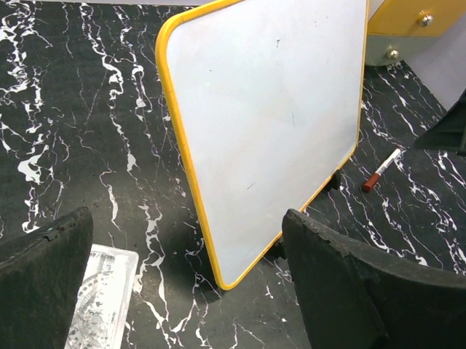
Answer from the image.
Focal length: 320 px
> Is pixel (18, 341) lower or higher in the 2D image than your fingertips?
lower
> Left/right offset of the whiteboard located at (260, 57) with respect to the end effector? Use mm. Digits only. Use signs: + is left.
-62
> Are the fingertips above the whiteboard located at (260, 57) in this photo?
no
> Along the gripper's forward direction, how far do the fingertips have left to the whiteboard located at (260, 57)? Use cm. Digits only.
17.3
